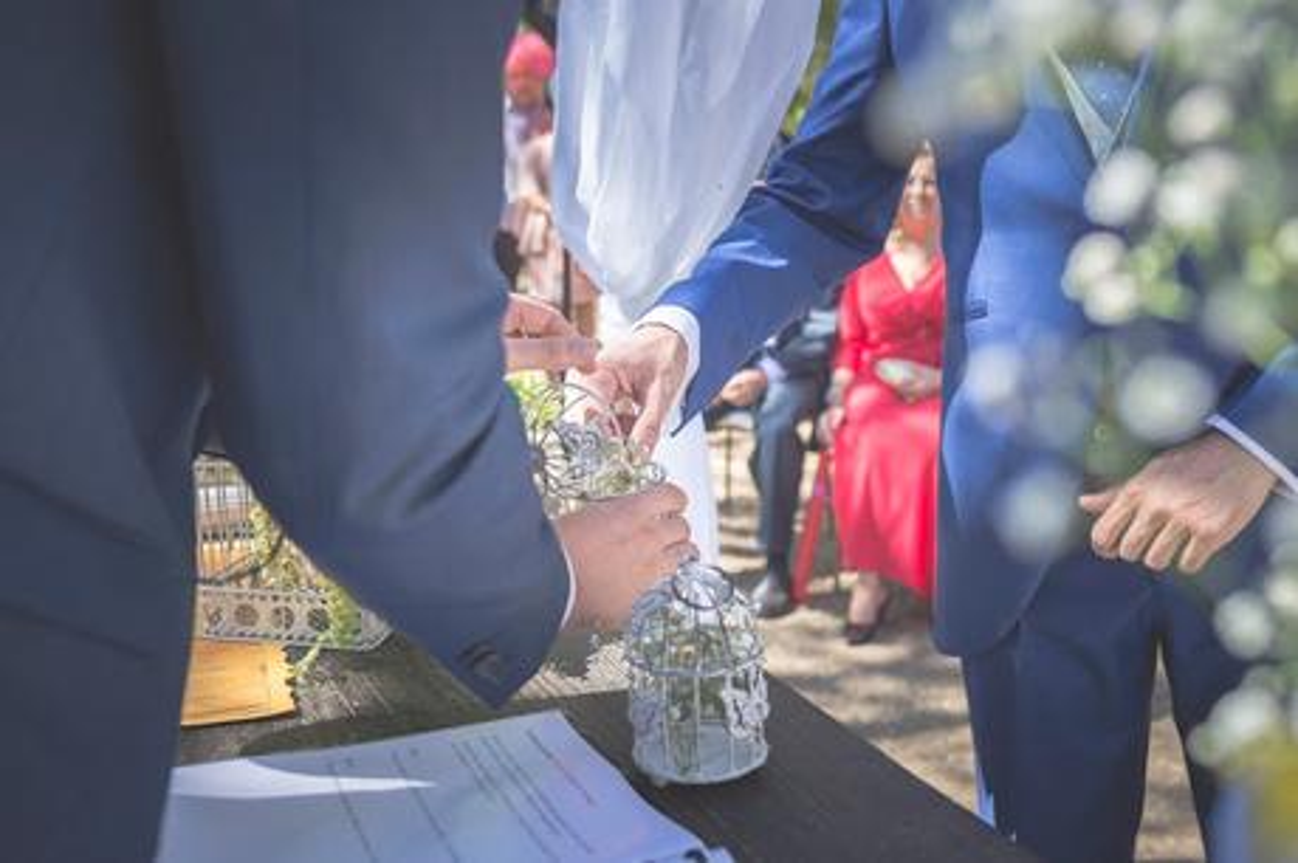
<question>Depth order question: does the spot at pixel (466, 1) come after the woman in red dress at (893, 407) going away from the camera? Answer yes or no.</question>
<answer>no</answer>
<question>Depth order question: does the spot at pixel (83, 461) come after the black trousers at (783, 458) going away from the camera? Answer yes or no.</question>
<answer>no</answer>
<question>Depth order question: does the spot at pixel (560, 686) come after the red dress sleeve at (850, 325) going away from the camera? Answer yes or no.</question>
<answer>no</answer>
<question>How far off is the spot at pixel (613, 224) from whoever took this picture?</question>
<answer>316.9 cm</answer>
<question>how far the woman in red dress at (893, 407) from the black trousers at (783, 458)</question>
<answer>36.3 cm</answer>
